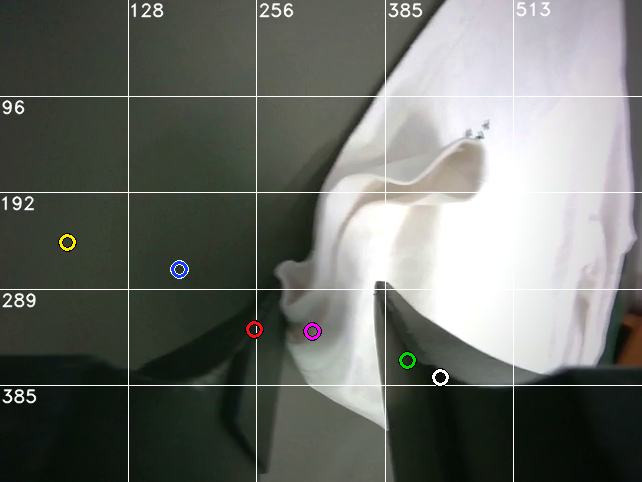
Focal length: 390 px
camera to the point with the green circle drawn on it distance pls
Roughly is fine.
roughly 8 centimetres
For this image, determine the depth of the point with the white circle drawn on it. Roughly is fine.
roughly 6 centimetres
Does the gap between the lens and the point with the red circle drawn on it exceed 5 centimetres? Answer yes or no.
yes
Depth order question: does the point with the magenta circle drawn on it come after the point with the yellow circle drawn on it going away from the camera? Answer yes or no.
yes
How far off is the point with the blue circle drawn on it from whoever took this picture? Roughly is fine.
roughly 12 centimetres
